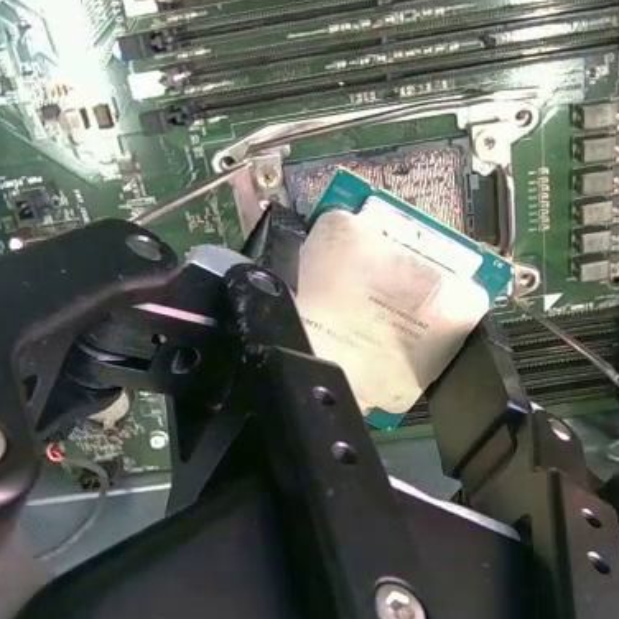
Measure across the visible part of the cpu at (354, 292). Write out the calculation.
Real span ≈ 4.1 cm
Opposite edges: (300, 261), (456, 350)
Span in the image = √((456 − 300)² + (350 − 261)²) = 180 px
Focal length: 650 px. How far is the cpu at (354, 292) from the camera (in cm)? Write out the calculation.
Depth = focal length × real span / span in the image = 650 × 4.1 / 180 = 14.8 cm
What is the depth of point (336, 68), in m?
0.20
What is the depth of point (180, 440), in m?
0.11
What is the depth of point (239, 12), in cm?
18.6
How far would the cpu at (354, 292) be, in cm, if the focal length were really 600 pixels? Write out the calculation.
Depth = focal length × real span / span in the image = 600 × 4.1 / 180 = 13.7 cm
